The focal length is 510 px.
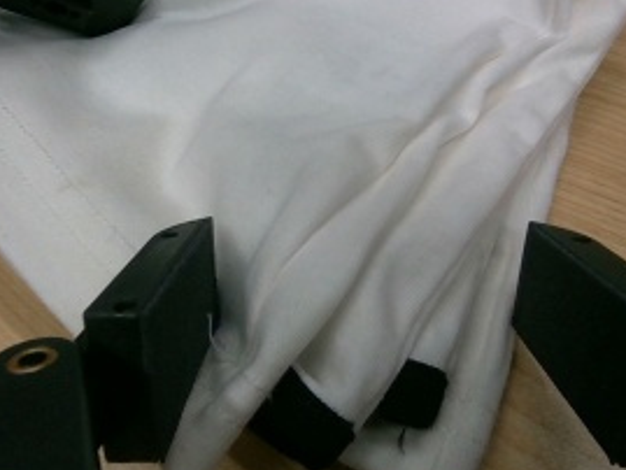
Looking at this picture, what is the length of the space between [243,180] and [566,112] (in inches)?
3.00

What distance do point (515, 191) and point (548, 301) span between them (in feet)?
0.09

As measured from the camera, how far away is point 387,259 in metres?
0.09

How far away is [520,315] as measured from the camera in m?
0.09

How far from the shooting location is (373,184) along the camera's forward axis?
9.2 cm

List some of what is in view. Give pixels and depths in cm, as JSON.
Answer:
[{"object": "cloth", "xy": [329, 152], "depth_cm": 9.4}]

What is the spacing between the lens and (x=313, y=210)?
88 millimetres

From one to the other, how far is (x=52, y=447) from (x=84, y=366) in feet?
0.05

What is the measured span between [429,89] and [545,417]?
2.79 inches

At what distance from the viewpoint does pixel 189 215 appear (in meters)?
0.10

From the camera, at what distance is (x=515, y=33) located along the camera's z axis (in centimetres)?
12.0

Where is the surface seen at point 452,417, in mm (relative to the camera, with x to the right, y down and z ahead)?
(23, 30, 83)

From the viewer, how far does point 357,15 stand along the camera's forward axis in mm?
131

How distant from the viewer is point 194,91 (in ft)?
0.40

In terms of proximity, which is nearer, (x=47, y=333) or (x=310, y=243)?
(x=310, y=243)

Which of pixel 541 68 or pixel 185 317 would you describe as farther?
pixel 541 68

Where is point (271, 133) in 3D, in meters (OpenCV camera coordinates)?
(-0.008, -0.020, 0.101)

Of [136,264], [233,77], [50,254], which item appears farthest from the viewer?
[233,77]
